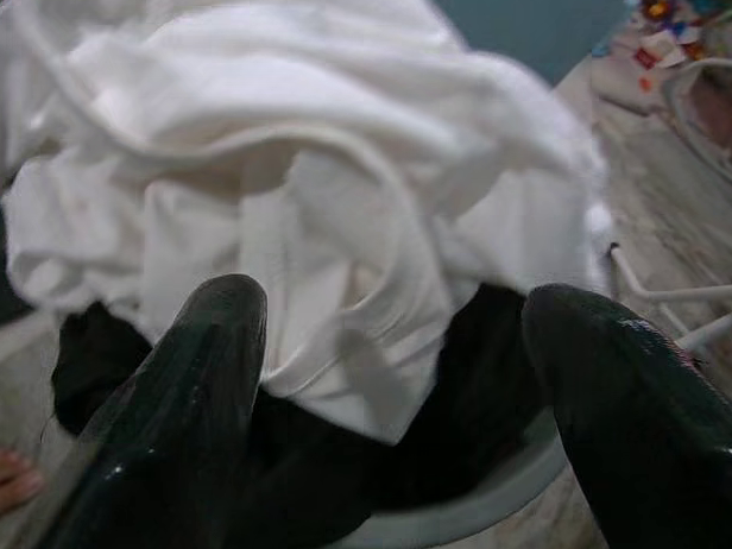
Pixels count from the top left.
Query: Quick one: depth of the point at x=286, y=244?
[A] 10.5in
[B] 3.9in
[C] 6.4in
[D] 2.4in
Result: [C] 6.4in
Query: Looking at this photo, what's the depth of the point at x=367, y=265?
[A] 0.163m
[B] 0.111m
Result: [A] 0.163m
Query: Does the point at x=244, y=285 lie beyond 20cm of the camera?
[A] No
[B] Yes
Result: [A] No
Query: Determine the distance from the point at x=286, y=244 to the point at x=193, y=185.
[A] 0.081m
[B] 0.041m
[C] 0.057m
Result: [B] 0.041m
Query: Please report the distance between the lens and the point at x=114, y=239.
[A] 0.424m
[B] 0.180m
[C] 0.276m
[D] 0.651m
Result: [B] 0.180m
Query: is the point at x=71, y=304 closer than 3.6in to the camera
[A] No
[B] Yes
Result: [A] No
